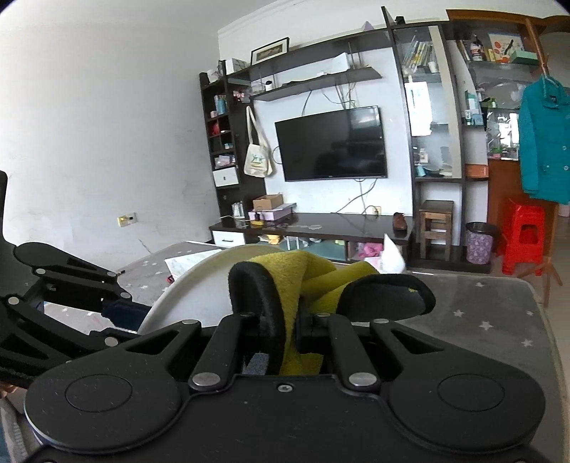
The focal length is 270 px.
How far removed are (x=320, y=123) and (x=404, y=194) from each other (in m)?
0.973

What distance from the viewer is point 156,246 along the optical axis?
7.261 feet

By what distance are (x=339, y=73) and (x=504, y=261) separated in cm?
191.4

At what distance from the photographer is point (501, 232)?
1.572 metres

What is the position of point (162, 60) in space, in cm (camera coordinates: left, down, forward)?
(120.8, -170.2, 197.2)

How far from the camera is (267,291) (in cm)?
10.2

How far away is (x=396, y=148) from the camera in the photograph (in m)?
2.004

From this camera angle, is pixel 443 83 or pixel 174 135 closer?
pixel 443 83

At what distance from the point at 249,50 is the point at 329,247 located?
2.196m

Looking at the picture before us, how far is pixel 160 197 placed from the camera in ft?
7.289

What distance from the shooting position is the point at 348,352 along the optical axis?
6.7 centimetres

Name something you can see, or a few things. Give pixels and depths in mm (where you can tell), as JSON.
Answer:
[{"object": "dark television", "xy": [331, 142], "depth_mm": 2261}, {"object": "bowl", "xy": [192, 285]}, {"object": "cleaning cloth", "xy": [296, 285]}]

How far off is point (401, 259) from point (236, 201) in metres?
2.526

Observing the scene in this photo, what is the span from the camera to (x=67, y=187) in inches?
58.39

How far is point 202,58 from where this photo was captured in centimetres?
234.8

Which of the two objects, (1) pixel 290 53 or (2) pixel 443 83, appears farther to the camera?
(1) pixel 290 53

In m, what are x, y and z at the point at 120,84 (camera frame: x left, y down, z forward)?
(1.436, -1.302, 1.686)

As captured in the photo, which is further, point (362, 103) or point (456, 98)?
point (362, 103)
